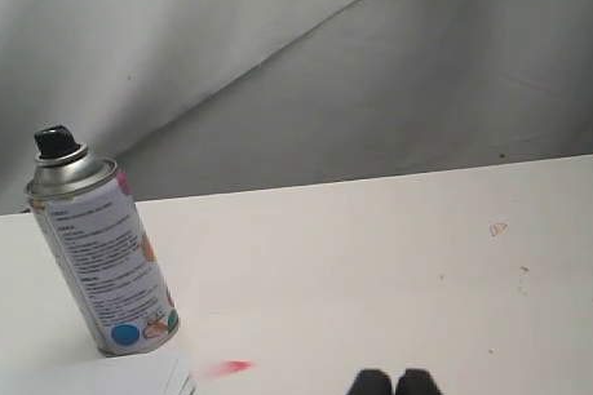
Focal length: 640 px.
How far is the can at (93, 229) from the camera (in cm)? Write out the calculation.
Actual size ≈ 16.6 cm
Edges: (45, 129), (153, 351)
Size in pixels = √((153 - 45)² + (351 - 129)²) = 247 px
Depth = focal length × actual size / size in pixels = 640 × 16.6 / 247 = 43.0 cm
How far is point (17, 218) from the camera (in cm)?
70.4
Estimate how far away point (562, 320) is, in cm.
43.7
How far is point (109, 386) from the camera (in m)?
0.436
